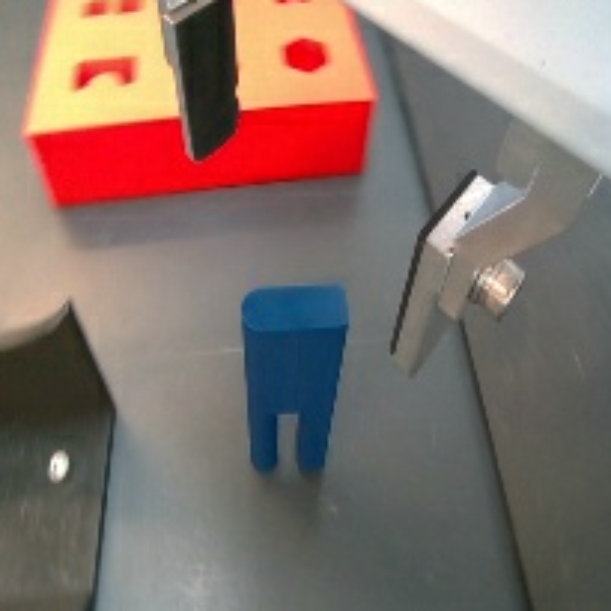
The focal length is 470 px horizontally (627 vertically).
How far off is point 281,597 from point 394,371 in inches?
4.59

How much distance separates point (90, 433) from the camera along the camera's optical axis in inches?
9.56

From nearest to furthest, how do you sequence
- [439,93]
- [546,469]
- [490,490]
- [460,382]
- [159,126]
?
[546,469]
[490,490]
[460,382]
[159,126]
[439,93]

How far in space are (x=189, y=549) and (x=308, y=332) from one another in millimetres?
117

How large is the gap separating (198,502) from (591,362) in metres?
0.20

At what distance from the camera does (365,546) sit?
233mm

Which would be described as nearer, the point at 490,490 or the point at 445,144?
the point at 490,490

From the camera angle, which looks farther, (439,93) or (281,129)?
(439,93)

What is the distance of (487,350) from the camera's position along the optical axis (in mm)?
272

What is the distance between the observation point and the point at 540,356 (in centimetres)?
24.9

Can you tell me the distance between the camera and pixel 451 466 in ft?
0.84

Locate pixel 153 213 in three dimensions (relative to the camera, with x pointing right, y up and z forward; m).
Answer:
(-0.109, 0.050, 0.328)

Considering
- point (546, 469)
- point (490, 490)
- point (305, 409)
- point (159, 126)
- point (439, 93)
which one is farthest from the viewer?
point (439, 93)

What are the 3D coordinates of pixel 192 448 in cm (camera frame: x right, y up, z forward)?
(-6.2, -5.9, 25.0)

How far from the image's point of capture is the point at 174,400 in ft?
0.86

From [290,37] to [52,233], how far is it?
0.20m

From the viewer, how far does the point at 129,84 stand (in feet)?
1.02

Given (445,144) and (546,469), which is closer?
(546,469)

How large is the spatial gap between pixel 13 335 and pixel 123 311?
8.6 centimetres

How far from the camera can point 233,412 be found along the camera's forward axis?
26.2 cm

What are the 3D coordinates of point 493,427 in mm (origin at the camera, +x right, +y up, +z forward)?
(102, -50, 257)

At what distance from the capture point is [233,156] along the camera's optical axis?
1.073ft

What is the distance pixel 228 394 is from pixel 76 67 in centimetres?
20.9
